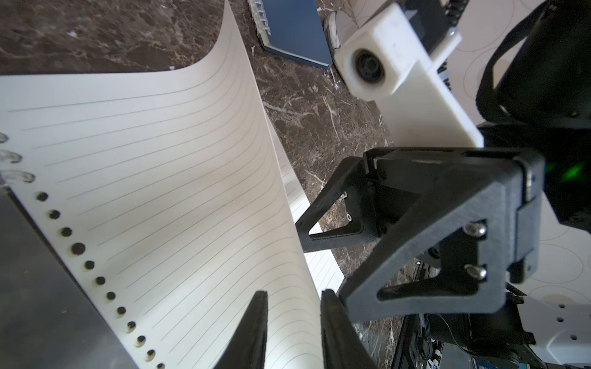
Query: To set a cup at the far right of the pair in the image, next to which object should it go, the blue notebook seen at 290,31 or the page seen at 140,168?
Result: the blue notebook
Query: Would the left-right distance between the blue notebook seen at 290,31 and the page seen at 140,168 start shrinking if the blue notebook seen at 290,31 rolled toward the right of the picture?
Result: no
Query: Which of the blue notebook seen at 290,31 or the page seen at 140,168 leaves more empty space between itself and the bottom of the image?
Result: the blue notebook
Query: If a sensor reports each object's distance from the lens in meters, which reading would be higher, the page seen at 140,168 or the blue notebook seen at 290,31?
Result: the blue notebook
